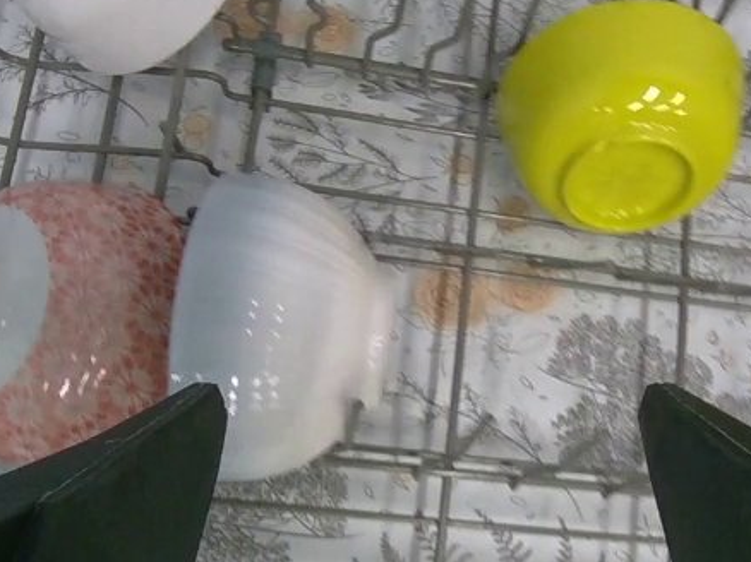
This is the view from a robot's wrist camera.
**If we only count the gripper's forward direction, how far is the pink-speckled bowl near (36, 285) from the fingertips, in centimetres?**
About 7.4 centimeters.

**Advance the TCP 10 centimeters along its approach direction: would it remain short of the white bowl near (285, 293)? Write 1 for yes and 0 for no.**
0

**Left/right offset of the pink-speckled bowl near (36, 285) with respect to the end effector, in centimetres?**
Roughly 13.1 centimeters to the left.

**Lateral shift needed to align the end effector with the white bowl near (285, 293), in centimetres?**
4.9 centimeters to the left, roughly.

